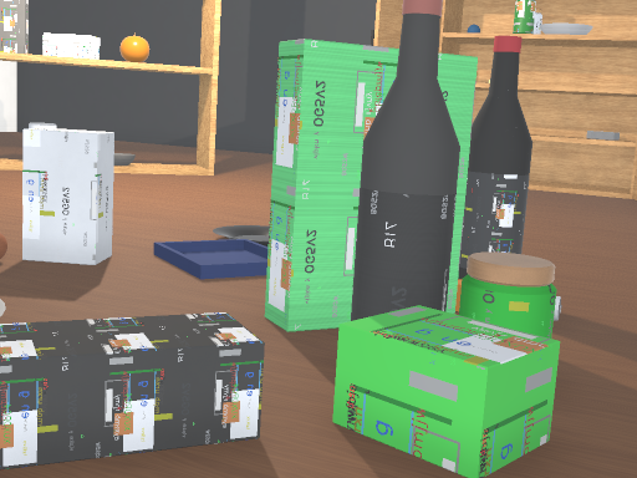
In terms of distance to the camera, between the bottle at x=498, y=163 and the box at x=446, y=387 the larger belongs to the bottle.
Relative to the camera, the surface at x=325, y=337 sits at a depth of 74 cm.
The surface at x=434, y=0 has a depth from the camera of 60 cm.
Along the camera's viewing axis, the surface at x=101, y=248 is 101 cm out.
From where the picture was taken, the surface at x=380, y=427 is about 51 cm away.
